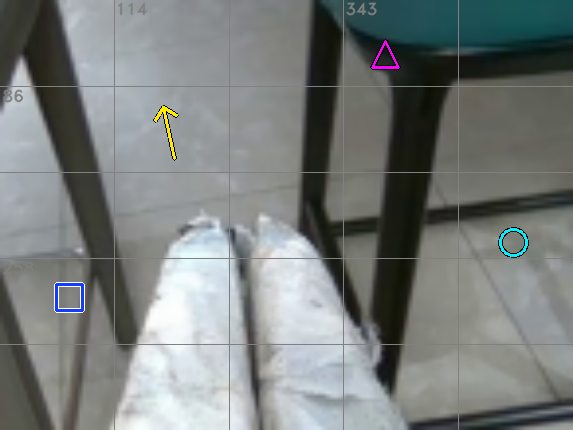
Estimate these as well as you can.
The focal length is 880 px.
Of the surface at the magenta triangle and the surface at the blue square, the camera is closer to the surface at the magenta triangle.
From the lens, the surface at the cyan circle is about 1.36 m away.
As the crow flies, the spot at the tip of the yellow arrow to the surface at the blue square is 0.56 m.
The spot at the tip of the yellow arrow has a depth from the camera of 1.76 m.
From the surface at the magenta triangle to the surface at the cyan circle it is 0.74 m.
